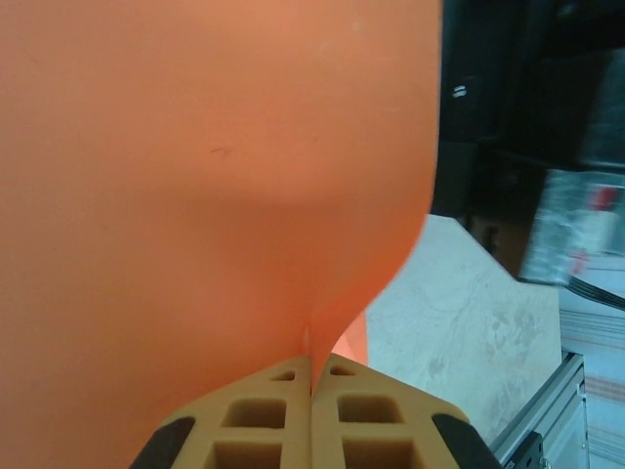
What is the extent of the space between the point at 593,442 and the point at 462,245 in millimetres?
542

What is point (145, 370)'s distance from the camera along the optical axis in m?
0.149

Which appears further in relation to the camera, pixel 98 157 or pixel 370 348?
pixel 370 348

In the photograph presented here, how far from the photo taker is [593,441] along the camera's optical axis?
625mm

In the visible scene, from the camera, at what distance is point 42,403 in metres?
0.140

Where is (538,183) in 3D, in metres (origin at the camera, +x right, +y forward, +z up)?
(0.044, 0.072, 0.009)

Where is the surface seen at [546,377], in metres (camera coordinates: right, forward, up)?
(0.318, 0.503, -0.194)

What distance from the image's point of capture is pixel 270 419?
2.89 inches

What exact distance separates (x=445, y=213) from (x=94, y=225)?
0.402 ft

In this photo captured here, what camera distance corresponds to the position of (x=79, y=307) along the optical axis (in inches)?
5.61

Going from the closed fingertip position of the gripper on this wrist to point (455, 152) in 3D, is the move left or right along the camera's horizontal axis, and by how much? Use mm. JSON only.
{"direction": "right", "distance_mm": 36}

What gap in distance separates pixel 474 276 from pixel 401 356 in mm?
128

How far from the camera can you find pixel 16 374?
13.6 centimetres

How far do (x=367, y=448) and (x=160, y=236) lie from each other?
0.364ft

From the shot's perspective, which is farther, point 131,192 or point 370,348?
point 370,348

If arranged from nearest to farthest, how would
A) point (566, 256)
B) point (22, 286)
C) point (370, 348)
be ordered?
point (566, 256) → point (22, 286) → point (370, 348)

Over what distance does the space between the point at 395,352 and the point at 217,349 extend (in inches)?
6.94

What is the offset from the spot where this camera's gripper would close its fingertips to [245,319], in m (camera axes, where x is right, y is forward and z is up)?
(-0.026, 0.058, 0.000)

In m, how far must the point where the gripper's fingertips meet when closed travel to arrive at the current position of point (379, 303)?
0.190

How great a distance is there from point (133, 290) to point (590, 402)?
2.471ft

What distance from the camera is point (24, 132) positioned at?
131 millimetres

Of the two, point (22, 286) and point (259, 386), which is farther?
point (22, 286)

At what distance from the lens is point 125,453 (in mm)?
150

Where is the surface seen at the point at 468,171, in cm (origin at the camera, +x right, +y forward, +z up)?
(4.0, 9.6, 1.5)

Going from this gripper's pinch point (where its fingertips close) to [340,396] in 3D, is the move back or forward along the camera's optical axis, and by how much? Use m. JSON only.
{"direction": "back", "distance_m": 0.023}

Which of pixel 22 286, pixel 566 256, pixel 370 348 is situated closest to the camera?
pixel 566 256

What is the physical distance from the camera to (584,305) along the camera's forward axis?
0.594 m
